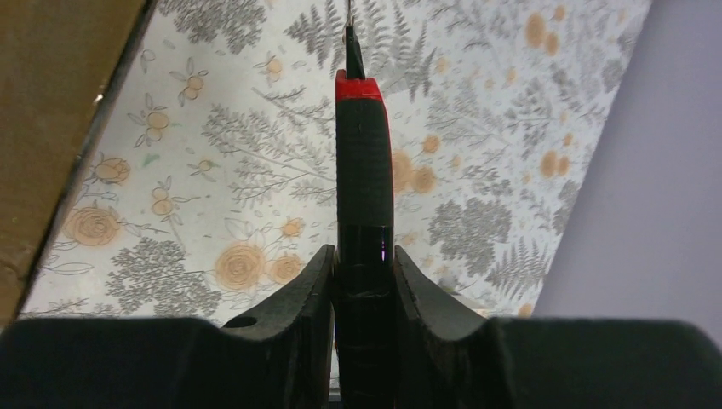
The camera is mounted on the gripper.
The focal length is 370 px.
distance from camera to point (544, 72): 478 millimeters
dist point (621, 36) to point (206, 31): 615 millimeters
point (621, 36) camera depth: 566 millimeters
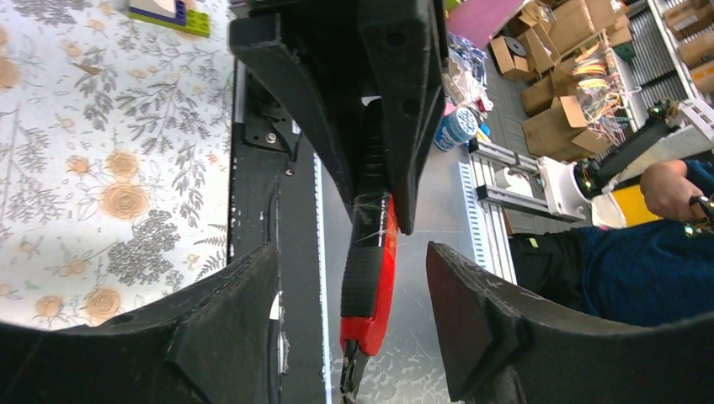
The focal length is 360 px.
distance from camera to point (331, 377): 453 millimeters
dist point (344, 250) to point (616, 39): 3759 millimeters
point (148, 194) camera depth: 398 millimeters
